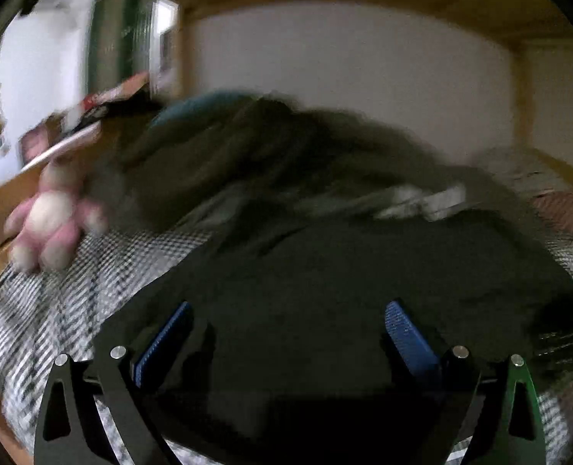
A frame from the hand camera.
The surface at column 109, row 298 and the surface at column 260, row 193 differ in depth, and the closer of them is the surface at column 109, row 298.
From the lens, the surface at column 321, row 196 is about 40 cm away.
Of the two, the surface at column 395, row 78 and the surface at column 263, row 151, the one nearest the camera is the surface at column 263, row 151.
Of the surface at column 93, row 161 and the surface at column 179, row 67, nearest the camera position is the surface at column 93, row 161.
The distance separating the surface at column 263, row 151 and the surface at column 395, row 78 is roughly 94 cm.
